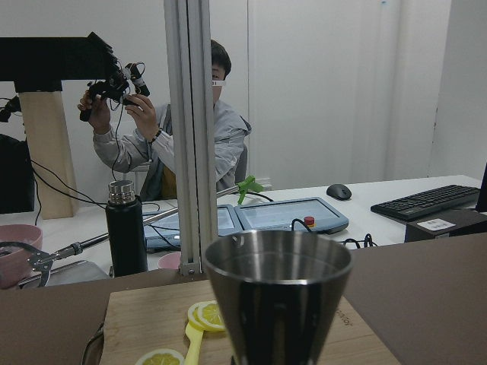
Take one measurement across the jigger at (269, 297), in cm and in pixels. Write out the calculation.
Actual size ~ 5.2 cm
Opposite edges: (216, 297), (340, 297)
Size in the image = 340 - 216 = 124 px
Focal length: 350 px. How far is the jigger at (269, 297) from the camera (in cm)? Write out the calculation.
Distance = focal length * actual size / size in the image = 350 * 5.2 / 124 = 14.7 cm
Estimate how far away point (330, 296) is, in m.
0.141
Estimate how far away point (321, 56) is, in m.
2.467
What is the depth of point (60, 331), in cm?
47.0
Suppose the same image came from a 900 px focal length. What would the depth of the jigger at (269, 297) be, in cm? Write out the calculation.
Distance = focal length * actual size / size in the image = 900 * 5.2 / 124 = 37.7 cm
